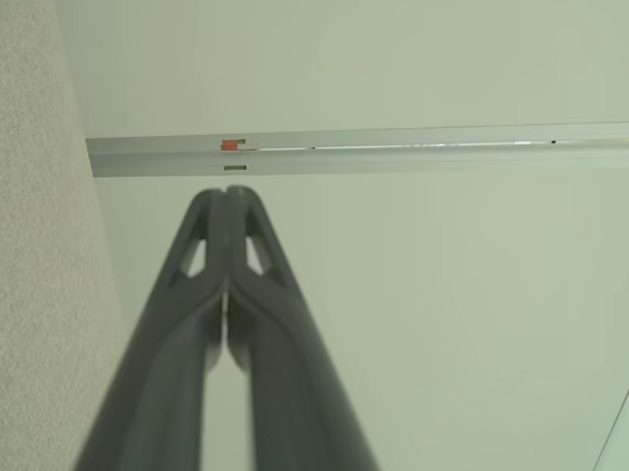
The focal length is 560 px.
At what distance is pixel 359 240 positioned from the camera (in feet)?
2.946

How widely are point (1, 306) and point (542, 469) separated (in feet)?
4.016

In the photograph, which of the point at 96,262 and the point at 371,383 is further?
the point at 371,383

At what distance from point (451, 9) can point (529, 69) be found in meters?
0.132

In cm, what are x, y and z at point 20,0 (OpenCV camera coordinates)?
(-17.9, -14.5, 30.2)

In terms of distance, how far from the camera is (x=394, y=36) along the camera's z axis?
2.330 ft

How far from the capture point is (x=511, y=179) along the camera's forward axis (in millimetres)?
840

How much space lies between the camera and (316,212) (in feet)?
2.832

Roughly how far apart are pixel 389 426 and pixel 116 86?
0.827 metres

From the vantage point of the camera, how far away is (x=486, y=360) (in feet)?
3.504

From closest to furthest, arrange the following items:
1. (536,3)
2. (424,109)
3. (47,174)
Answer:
(47,174) → (536,3) → (424,109)

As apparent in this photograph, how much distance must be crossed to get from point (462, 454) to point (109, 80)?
99.1 centimetres

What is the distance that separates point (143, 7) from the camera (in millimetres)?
663

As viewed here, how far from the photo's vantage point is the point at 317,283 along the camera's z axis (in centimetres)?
94.6

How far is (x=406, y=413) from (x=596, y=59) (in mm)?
701

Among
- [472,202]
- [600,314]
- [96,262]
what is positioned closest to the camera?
[96,262]

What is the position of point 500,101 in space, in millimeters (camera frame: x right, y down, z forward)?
(241, -178, 766)

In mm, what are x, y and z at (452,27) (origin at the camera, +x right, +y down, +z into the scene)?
(170, -258, 703)

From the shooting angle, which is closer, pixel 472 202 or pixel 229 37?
pixel 229 37

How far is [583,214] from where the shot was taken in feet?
2.904

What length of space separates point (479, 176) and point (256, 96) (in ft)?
1.099

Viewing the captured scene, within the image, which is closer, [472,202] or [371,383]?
[472,202]

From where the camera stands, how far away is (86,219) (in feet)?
1.476
